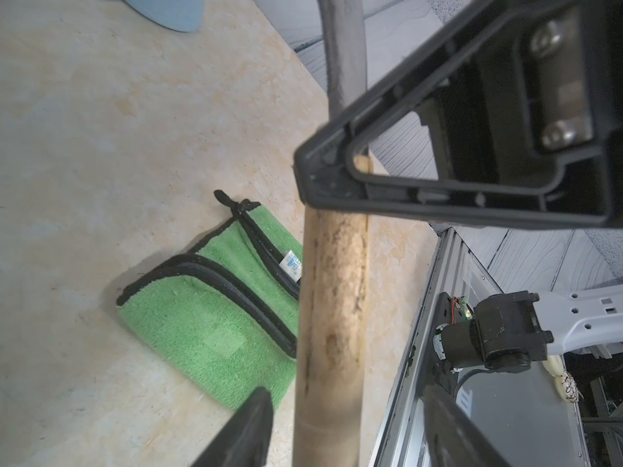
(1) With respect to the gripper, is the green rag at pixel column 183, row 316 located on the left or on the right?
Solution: left
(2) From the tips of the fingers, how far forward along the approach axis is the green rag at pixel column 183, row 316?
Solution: 0.093 m
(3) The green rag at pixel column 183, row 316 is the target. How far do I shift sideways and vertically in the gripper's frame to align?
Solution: left 0.121 m, down 0.047 m
